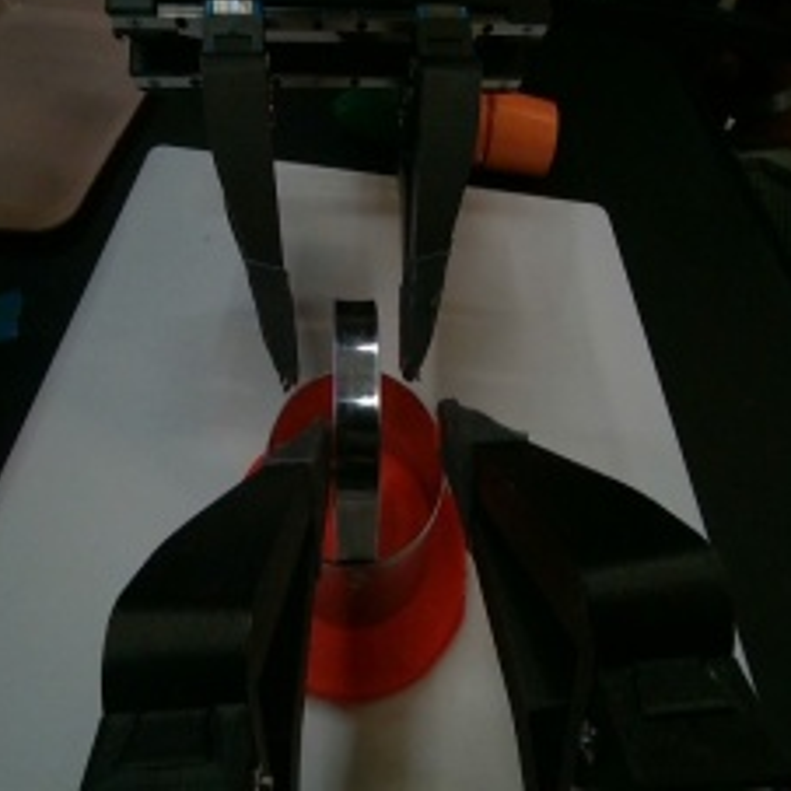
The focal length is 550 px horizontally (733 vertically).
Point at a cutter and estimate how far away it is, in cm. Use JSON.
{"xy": [355, 421], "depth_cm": 13.2}
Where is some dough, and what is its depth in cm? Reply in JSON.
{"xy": [379, 663], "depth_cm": 17.7}
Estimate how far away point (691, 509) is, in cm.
22.4
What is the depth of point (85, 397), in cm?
23.0
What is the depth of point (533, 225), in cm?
31.9
